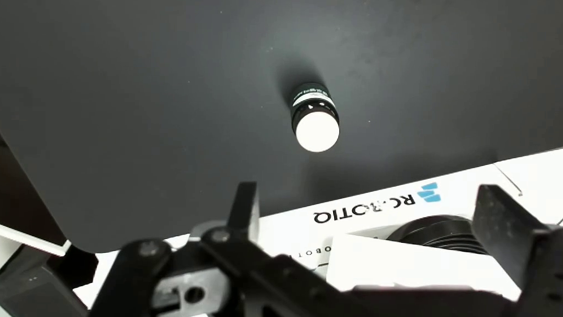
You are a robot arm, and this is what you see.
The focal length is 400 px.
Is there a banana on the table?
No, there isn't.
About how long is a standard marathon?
About 42 kilometres.
Of the surface at [240, 302] and the surface at [340, 138], which lies nearer to the camera? Answer in JSON.
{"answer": "surface at [240, 302]"}
What's the z-distance of the surface at [62, 304] from the camera? Give it in meters. Answer in JSON.
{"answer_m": 1.153}
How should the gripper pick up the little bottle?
Close the fingers gently around its sides and keep it upright so it doesn't tip over.
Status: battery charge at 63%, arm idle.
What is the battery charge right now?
The battery charge is 63%.
The cap at [317, 132]: less than 0.2 metres from camera? Answer in JSON.
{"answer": false}
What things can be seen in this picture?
A small bottle, a dark tabletop, gripper fingers, and a white surface with printed lettering.
